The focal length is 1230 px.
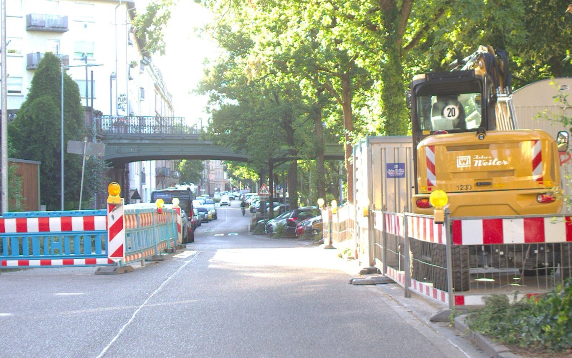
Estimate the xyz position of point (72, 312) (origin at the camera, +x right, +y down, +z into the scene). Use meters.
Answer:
(-2.43, 1.51, 13.97)

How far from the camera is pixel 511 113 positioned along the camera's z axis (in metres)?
17.7

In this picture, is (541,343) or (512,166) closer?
(541,343)

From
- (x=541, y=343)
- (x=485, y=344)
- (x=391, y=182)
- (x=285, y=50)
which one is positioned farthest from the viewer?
(x=285, y=50)

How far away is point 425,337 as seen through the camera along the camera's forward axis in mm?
10962

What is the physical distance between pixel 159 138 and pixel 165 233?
54.3 m

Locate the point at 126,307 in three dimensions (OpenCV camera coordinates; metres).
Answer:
(-1.86, 1.49, 14.29)

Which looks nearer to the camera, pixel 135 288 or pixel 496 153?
pixel 496 153

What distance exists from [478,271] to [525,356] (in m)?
6.12

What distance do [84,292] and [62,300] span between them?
48.1 inches

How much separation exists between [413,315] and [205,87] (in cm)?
3859

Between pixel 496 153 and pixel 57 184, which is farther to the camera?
pixel 57 184

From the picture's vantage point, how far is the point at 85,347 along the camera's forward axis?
35.7 ft

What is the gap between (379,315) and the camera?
13.0m

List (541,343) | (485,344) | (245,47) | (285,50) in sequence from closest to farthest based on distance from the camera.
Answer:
1. (541,343)
2. (485,344)
3. (285,50)
4. (245,47)

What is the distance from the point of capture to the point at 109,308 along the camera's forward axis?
1433 cm

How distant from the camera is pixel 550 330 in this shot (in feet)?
31.2

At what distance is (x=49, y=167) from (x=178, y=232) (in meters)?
19.2

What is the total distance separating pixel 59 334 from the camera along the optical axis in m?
11.8

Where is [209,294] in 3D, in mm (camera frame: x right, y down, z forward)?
(-995, 1487, 15885)

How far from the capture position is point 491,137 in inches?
609

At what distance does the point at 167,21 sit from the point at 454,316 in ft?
48.0

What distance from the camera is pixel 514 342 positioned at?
9588mm
